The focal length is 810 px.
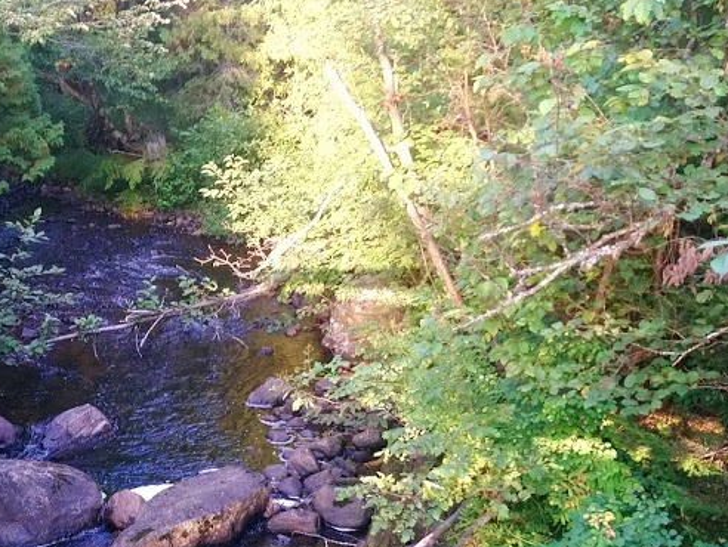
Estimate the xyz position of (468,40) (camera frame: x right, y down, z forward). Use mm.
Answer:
(945, -2234, 8739)

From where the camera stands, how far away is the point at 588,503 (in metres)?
6.07

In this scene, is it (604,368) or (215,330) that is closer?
(604,368)

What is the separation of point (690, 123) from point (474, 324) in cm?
175

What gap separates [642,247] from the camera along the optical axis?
628 cm

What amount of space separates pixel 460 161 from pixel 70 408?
674 centimetres

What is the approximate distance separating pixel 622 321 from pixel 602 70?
1986 millimetres

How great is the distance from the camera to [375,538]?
8.05 meters

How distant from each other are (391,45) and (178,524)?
597 centimetres

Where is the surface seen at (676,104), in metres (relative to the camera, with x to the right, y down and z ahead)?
(1.76, -0.94, 5.34)

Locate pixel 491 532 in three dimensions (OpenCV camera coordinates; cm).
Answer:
(106, 220, 689)

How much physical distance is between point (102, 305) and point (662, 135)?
12.5 m

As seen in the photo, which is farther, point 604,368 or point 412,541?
point 412,541

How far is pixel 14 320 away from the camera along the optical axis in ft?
32.8

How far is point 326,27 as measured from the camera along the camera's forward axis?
11139 mm

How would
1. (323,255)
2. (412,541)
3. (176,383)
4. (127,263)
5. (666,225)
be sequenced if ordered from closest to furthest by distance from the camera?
(666,225) → (412,541) → (323,255) → (176,383) → (127,263)

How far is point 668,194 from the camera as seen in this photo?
464 cm

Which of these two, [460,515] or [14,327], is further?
[14,327]

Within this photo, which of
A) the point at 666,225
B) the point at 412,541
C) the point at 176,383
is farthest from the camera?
the point at 176,383

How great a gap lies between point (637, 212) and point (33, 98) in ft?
60.2

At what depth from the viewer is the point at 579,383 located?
19.9 feet

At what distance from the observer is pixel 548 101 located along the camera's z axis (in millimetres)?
4653

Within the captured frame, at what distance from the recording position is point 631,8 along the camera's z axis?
4591 millimetres
